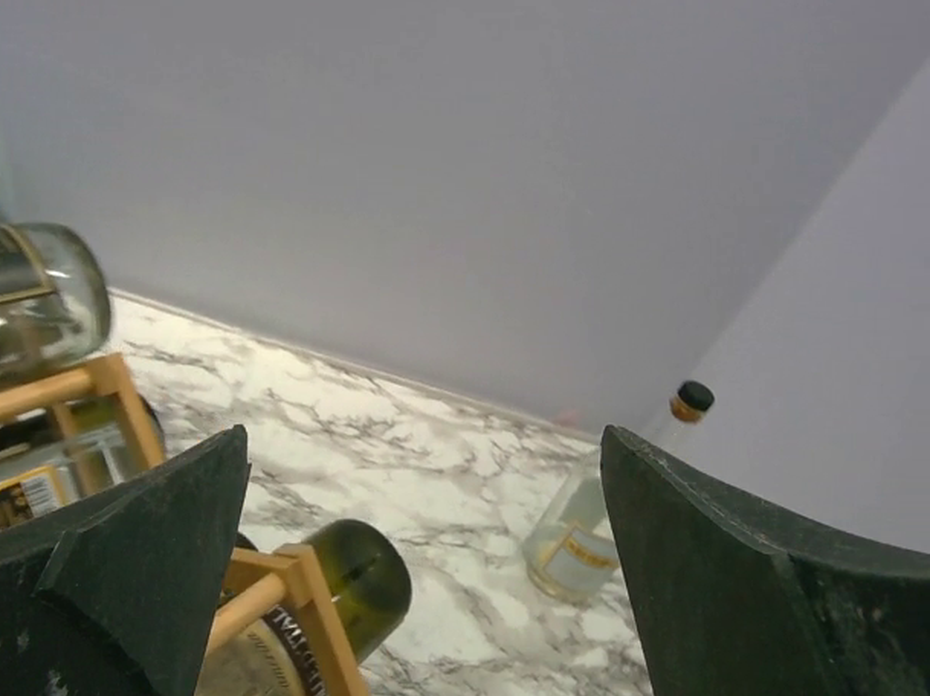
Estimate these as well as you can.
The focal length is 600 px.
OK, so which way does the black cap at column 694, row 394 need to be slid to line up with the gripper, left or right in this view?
left
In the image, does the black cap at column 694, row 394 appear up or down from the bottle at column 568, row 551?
up
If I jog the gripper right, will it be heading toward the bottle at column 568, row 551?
yes
